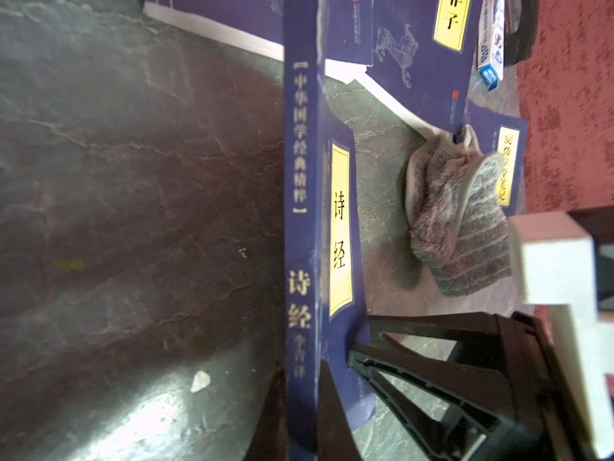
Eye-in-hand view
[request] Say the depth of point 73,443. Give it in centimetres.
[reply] Approximately 9.2 centimetres
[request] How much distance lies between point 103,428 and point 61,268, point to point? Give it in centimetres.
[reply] Approximately 6.0 centimetres
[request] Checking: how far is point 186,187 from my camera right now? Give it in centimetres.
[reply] Approximately 11.8 centimetres
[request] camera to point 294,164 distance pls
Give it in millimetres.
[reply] Approximately 63 millimetres
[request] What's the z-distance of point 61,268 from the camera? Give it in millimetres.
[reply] Approximately 91 millimetres
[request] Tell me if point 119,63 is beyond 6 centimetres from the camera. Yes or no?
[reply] Yes
